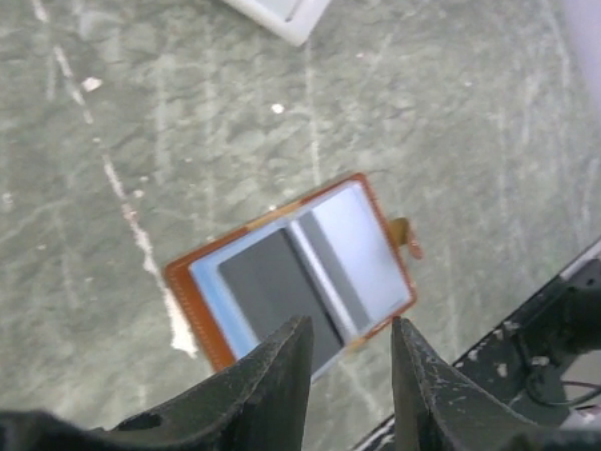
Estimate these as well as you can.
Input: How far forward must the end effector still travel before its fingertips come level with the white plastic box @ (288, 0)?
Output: Approximately 0.237 m
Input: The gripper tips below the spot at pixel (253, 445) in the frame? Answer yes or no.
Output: No
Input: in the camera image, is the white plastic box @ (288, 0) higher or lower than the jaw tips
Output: Higher
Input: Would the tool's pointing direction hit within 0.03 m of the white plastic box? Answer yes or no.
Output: No
